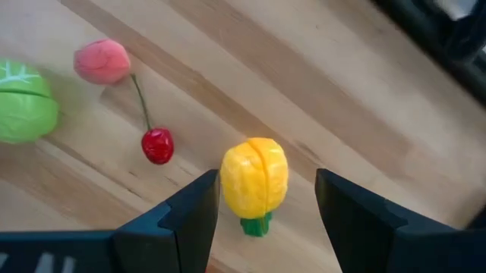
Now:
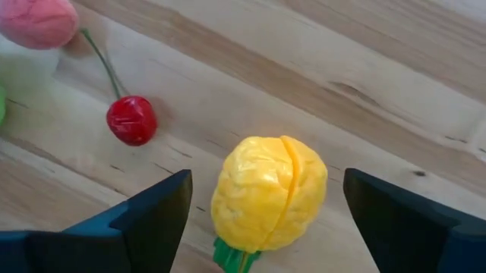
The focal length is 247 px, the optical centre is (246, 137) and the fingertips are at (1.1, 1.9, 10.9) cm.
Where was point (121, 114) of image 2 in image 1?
[153, 142]
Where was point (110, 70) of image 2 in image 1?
[144, 104]
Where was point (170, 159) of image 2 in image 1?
[176, 174]
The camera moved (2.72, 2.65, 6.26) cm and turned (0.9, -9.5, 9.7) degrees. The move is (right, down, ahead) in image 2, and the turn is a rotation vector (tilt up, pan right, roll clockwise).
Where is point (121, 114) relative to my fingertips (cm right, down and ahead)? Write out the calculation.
Same point in image 1: (153, 142)
Lens distortion: small
Without the rotation = (153, 142) rotated by (-0.9, 9.5, -9.7) degrees = (200, 157)
Disparity in x = 200 − 121 = 79 px
Pixels from centre = 200 − 246 = -46 px
Depth = (focal length × move right − pixels from centre × move ahead) ÷ disparity = (247 × 2.72 − (-46) × 6.26) ÷ 79 = (671.84 − (-287.96)) ÷ 79 = 959.8 ÷ 79 = 12.1 cm
Right of the camera = (x − centre x) × depth ÷ focal length = (121 − 246) × 12.1 ÷ 247 = -6.1 cm
Down from the camera = (y − centre y) × depth ÷ focal length = (114 − 137) × 12.1 ÷ 247 = -1.1 cm
Offset = (right, down, depth) − fingertips = (-6.1, -1.1, 12.1) − (1.1, 1.9, 10.9) = (-7.2, -3.0, 1.2) cm
Between the fingers? no
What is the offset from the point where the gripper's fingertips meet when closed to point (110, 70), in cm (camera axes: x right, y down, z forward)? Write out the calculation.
Same point in image 1: (144, 104)
Lens distortion: small
Without the rotation = (144, 104) rotated by (-0.9, 9.5, -9.7) degrees = (186, 123)
Disparity in x = 186 − 110 = 76 px
Pixels from centre = 186 − 246 = -60 px
Depth = (focal length × move right − pixels from centre × move ahead) ÷ disparity = (247 × 2.72 − (-60) × 6.26) ÷ 76 = (671.84 − (-375.6)) ÷ 76 = 1047.44 ÷ 76 = 13.8 cm
Right of the camera = (x − centre x) × depth ÷ focal length = (110 − 246) × 13.8 ÷ 247 = -7.6 cm
Down from the camera = (y − centre y) × depth ÷ focal length = (70 − 137) × 13.8 ÷ 247 = -3.7 cm
Offset = (right, down, depth) − fingertips = (-7.6, -3.7, 13.8) − (1.1, 1.9, 10.9) = (-8.7, -5.6, 2.9) cm
Between the fingers? no
